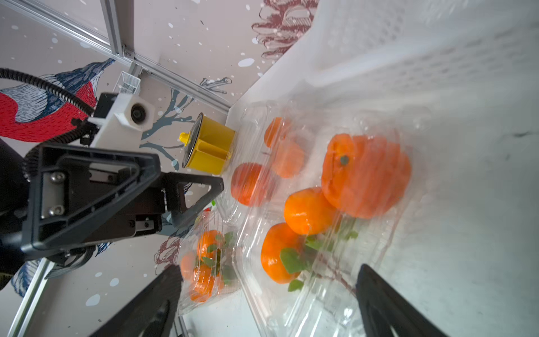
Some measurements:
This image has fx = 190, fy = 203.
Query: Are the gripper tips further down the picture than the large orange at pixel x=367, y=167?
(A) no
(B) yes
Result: B
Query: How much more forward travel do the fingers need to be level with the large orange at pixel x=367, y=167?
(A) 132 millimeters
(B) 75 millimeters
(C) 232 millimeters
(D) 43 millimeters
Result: B
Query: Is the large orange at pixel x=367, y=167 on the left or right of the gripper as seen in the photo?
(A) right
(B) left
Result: A
